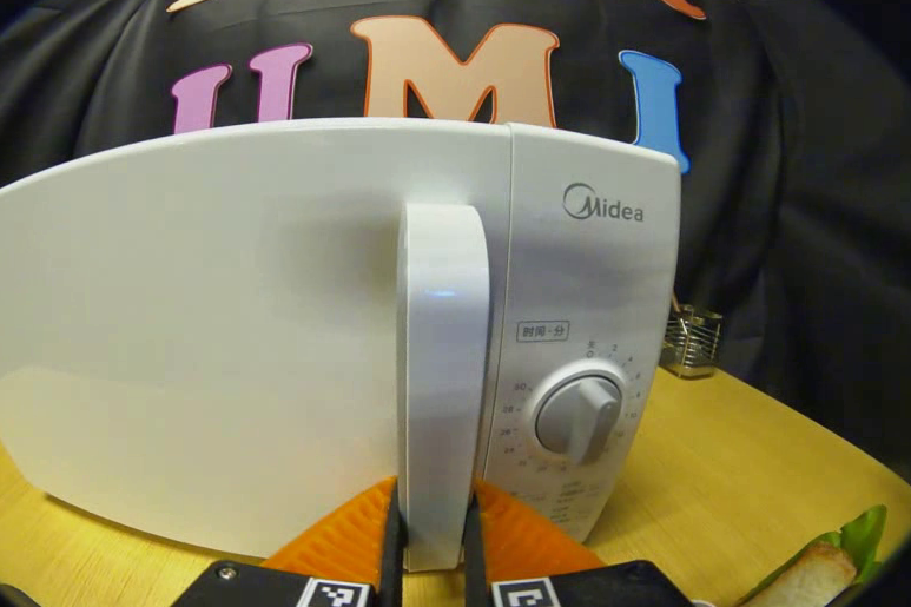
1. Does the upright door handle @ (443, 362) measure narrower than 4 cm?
Yes.
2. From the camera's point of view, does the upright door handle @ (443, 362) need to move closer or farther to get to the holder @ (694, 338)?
Farther.
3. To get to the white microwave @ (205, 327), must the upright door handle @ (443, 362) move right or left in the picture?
Left.
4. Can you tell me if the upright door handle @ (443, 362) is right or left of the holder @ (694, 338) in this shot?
Left.
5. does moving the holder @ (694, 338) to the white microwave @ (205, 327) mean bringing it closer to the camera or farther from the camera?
Closer.
